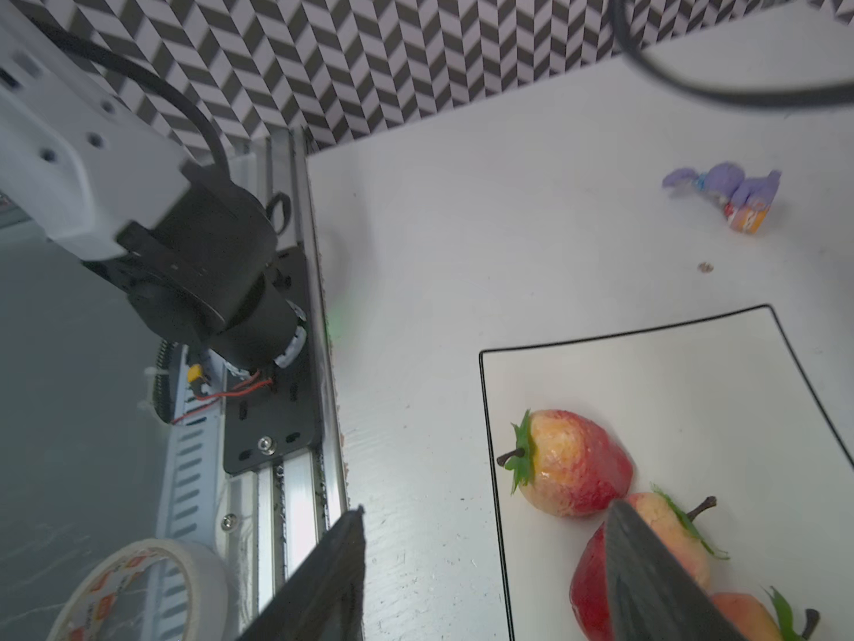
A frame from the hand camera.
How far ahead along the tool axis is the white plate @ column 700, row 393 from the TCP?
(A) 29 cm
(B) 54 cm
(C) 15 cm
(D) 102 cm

C

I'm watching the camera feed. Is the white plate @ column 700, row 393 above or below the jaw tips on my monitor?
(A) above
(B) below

A

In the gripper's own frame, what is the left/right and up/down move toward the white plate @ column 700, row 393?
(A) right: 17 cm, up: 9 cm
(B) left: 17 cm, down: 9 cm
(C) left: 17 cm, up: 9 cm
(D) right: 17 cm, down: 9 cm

D

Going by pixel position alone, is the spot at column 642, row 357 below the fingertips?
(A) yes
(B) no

B

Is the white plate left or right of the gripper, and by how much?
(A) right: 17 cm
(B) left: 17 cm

A

